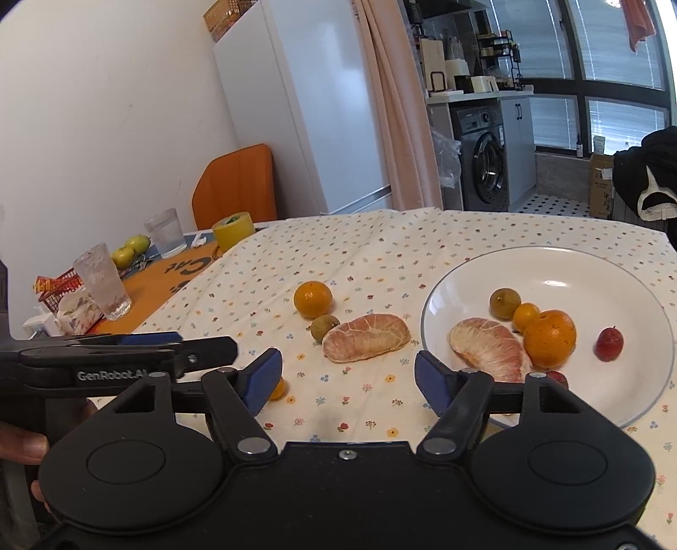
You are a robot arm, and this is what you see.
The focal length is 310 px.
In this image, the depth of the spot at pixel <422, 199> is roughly 125.2 cm.
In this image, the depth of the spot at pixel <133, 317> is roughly 43.2 cm.
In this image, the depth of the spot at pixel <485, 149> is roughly 159.2 cm.
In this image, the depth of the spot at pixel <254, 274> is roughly 44.3 cm.
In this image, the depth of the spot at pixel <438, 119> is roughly 138.6 cm.
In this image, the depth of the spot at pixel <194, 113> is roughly 111.8 cm.
